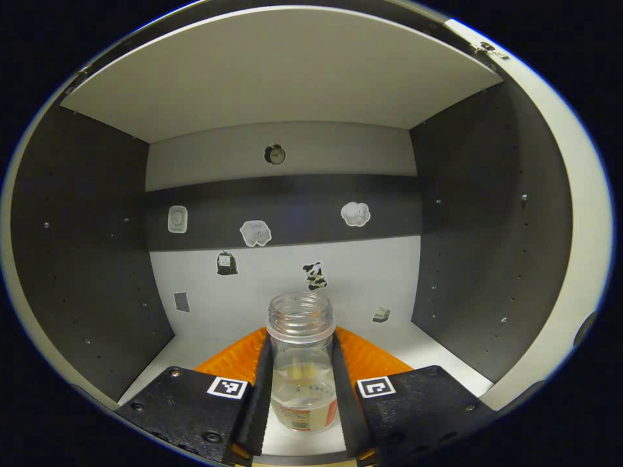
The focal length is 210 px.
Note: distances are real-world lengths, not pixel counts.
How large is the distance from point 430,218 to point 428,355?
0.844 ft

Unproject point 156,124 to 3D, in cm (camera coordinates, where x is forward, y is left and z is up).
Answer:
(20.6, 23.3, 19.1)

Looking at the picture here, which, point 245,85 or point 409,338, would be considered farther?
point 409,338

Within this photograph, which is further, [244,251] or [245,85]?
[244,251]

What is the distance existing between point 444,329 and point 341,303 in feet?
0.612

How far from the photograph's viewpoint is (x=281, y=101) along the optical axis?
22.5cm

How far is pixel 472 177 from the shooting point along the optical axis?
195 millimetres

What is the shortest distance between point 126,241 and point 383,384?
13.74 inches

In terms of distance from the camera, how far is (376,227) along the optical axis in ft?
1.043

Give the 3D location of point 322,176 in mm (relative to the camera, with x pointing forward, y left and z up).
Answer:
(299, -17, 96)

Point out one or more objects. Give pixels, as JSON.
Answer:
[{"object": "uncapped clear bottle", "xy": [302, 366]}]

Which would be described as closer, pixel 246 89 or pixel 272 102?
pixel 246 89

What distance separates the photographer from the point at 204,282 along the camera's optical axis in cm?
29.5

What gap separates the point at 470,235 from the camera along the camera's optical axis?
215mm

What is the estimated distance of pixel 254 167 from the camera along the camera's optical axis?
28.6cm

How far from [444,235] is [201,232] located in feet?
1.215

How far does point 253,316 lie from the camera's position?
31.1 centimetres

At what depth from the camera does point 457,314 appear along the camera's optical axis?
8.89 inches
